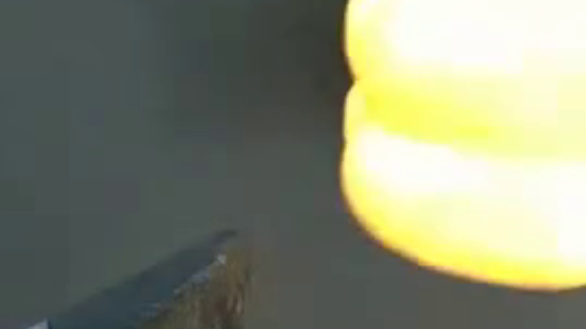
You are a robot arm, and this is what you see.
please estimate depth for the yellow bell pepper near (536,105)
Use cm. It's 11.1 cm away.
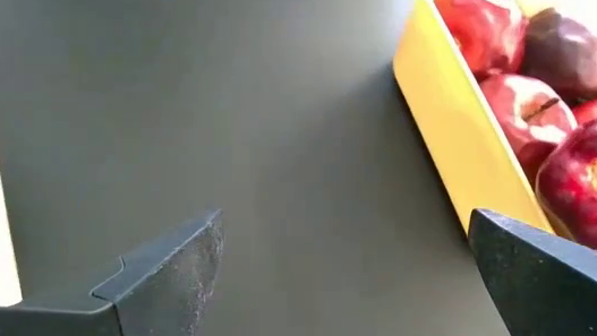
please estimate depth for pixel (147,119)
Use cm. It's 24.8 cm away.
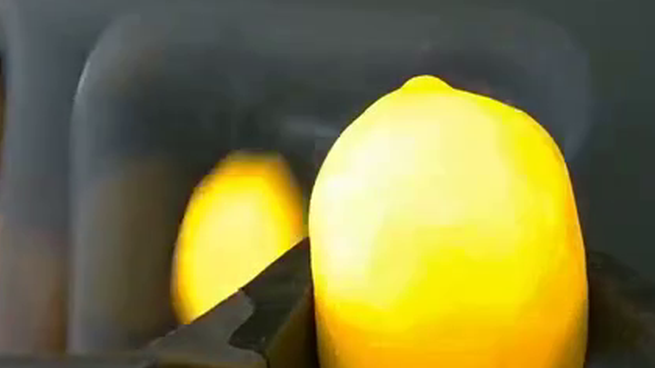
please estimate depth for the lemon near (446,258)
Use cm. It's 6.6 cm away.
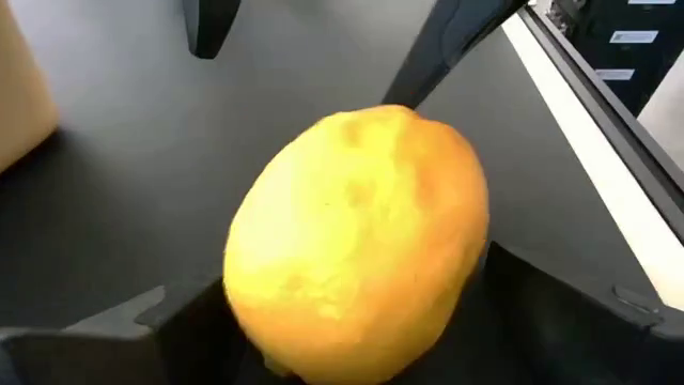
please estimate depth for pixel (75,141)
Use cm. It's 16.3 cm away.
